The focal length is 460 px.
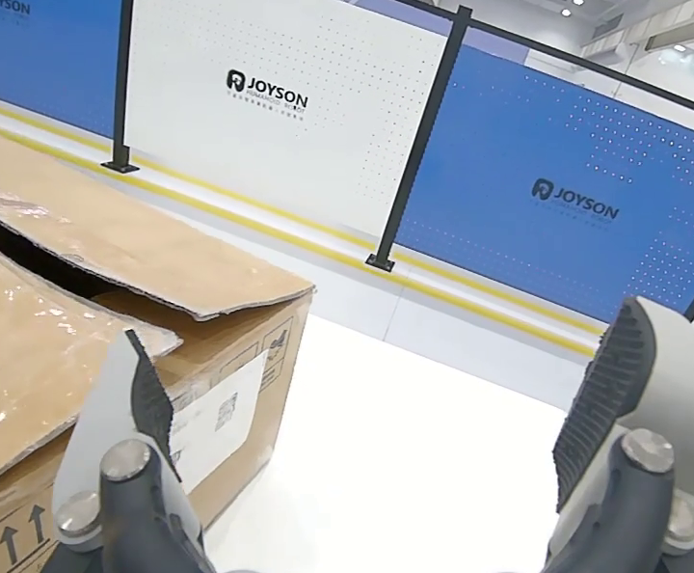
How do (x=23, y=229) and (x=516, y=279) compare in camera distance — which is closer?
(x=23, y=229)

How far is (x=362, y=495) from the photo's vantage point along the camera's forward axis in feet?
1.249

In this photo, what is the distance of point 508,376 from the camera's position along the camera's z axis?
1.744 metres

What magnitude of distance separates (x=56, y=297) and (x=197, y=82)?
92.62 inches

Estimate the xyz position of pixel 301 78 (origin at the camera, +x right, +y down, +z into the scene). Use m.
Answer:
(-0.218, -0.928, 2.155)

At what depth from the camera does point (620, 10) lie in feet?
26.005

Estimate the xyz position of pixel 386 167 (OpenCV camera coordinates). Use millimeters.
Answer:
(177, -539, 2224)

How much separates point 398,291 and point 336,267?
30.8 cm

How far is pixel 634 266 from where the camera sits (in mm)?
2029

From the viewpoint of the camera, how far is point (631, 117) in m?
1.796

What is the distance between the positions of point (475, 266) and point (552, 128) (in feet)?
2.431

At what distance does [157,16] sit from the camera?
2.215 metres

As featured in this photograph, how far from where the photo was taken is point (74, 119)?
2589 millimetres

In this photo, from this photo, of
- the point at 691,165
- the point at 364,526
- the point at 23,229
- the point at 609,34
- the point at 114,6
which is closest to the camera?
the point at 23,229

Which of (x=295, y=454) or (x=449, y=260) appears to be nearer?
(x=295, y=454)

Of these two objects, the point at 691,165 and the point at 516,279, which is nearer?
the point at 691,165

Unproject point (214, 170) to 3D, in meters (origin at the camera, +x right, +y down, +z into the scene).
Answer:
(-0.695, -0.577, 2.509)

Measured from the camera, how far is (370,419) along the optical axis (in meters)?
0.457

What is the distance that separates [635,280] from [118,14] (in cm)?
274.1

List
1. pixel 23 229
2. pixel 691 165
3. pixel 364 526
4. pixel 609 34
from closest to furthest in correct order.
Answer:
pixel 23 229
pixel 364 526
pixel 691 165
pixel 609 34

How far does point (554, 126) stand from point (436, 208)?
648mm

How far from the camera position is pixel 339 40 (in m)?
2.034

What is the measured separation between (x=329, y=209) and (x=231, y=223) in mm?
476
